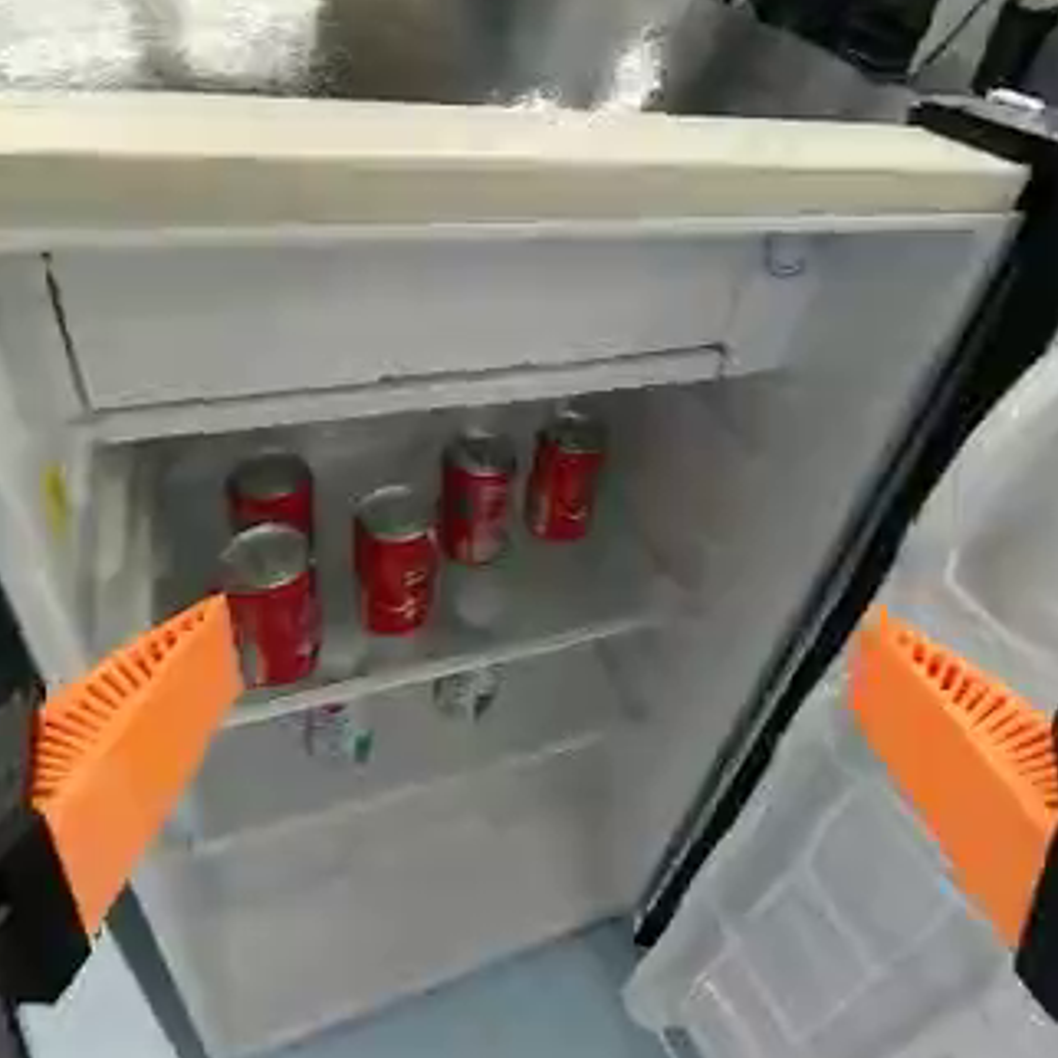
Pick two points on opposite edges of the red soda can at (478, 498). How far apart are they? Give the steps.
True span ≈ 10.7 cm
Edge pixels: (478, 428), (478, 563)
Span in pixels = 563 − 428 = 135 px
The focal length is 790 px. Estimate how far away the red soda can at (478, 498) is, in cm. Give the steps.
Depth = focal length × true span ÷ span in pixels = 790 × 10.7 ÷ 135 = 62.6 cm
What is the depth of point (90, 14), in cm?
29.5
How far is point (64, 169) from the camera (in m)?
0.20
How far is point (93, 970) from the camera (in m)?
0.72
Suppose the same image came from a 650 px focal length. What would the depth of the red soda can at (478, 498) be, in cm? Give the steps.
Depth = focal length × true span ÷ span in pixels = 650 × 10.7 ÷ 135 = 51.5 cm
